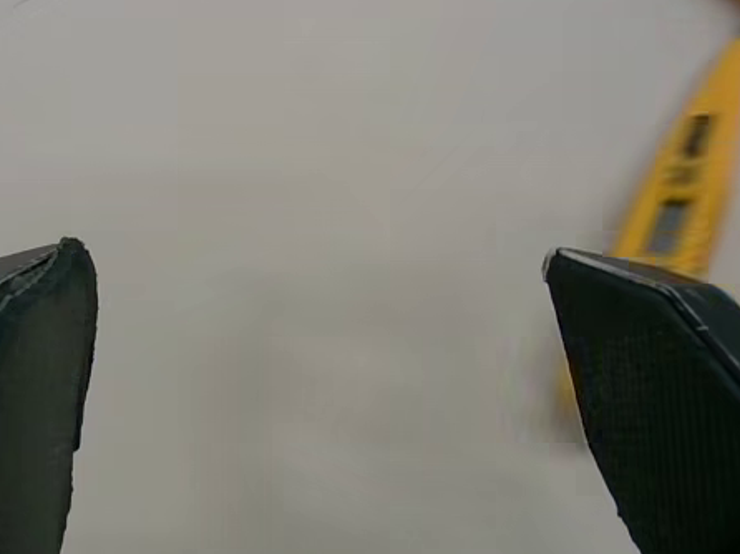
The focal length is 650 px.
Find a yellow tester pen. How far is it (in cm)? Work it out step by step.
Location: (676, 214)
Endpoints: (665, 136), (734, 168)
Size in pixels = sqrt((734 - 665)^2 + (168 - 136)^2) = 76 px
Real size: about 2.0 cm
Depth = focal length * real size / size in pixels = 650 * 2.0 / 76 = 17.1 cm
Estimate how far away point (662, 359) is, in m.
0.070
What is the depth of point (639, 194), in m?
0.167
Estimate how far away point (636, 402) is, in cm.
7.5
